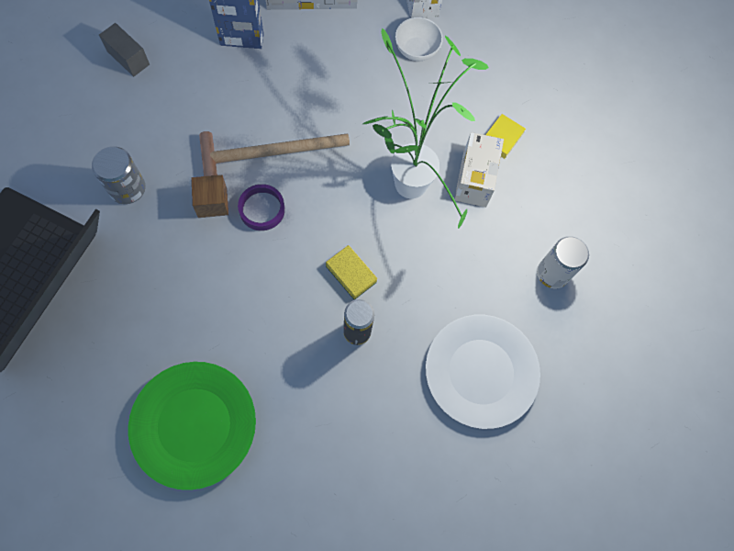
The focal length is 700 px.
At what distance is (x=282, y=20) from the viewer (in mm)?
1563

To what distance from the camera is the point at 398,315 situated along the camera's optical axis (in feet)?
4.45

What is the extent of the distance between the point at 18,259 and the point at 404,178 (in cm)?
75.8

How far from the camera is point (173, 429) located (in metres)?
1.27

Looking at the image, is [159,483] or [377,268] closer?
[159,483]

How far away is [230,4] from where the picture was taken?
4.610 ft

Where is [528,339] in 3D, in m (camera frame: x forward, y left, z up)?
(1.333, -0.306, -0.121)

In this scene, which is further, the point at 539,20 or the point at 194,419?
the point at 539,20

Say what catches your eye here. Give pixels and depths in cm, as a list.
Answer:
- hammer [262, 150]: 143.1 cm
- box [506, 133]: 147.0 cm
- plate [483, 371]: 132.5 cm

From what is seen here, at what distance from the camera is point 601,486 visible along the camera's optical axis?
1271 millimetres

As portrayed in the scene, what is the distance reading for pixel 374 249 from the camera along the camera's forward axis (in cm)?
139.9

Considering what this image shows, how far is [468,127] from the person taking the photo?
58.93 inches

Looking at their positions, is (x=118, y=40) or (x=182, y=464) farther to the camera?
(x=118, y=40)

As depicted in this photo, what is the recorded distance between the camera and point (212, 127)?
1.47m

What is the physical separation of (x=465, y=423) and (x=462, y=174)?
475mm

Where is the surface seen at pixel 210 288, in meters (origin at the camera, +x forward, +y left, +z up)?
(1.358, 0.303, -0.026)

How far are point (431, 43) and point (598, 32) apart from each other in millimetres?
386

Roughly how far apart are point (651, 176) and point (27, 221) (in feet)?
4.17
